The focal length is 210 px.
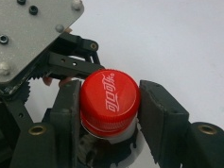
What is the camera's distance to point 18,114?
132mm

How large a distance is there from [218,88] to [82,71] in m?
0.25

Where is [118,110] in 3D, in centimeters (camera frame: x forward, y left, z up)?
(8.8, -0.3, -1.1)

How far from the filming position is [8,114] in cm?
13.1

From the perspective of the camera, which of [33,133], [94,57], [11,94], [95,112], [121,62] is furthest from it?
[121,62]

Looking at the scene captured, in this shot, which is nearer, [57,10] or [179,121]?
[179,121]

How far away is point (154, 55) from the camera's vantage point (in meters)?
0.36

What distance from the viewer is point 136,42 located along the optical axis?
36.6cm

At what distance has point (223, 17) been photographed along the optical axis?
1.304 feet

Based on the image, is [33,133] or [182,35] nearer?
[33,133]

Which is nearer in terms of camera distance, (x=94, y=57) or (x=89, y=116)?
(x=89, y=116)

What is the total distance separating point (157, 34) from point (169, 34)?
0.02 m

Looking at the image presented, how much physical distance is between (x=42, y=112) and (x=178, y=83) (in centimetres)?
21.4

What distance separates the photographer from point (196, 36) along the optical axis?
0.38m

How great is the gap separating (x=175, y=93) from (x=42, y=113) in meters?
0.20

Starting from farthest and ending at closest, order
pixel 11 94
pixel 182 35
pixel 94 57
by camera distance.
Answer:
pixel 182 35, pixel 94 57, pixel 11 94

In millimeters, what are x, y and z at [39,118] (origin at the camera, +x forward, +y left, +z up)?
(296, 108, -51)

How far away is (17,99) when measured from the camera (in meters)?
0.14

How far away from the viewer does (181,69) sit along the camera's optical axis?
1.130 feet

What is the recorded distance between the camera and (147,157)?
11.01 inches

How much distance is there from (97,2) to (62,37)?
279mm

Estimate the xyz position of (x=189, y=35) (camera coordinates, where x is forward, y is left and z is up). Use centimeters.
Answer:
(37.6, -13.5, 8.6)
